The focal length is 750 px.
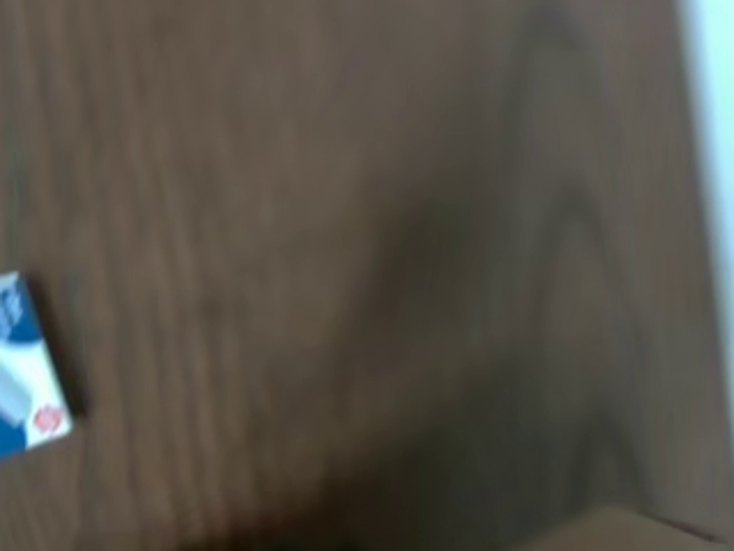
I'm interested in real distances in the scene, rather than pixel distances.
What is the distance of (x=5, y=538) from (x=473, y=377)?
0.199m

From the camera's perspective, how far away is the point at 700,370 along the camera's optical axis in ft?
1.344

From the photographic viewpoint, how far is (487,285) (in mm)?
336

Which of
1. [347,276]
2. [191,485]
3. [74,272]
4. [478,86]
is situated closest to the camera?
[74,272]

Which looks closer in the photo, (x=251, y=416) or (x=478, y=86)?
(x=251, y=416)

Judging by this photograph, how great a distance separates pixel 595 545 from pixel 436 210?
154 mm

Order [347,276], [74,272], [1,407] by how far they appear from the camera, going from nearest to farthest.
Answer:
1. [1,407]
2. [74,272]
3. [347,276]

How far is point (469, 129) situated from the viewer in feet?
1.077

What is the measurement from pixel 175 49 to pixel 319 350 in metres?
0.124

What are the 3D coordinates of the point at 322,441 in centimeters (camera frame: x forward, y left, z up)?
(29.8, 1.9, -6.7)

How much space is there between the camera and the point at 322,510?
29.9cm

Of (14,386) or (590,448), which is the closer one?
(14,386)

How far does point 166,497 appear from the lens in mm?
266

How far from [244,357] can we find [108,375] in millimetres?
51

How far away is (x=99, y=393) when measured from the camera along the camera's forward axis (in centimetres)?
25.3

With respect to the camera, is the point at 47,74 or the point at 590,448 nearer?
the point at 47,74

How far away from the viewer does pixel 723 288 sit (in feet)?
1.366

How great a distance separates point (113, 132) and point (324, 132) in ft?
0.267

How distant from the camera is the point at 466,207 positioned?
0.330 m

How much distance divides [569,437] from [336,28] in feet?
0.715

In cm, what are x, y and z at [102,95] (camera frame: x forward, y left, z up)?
(25.2, 9.1, 6.1)

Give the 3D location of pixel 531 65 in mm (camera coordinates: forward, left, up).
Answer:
(344, -72, 93)

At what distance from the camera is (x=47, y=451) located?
0.804 ft
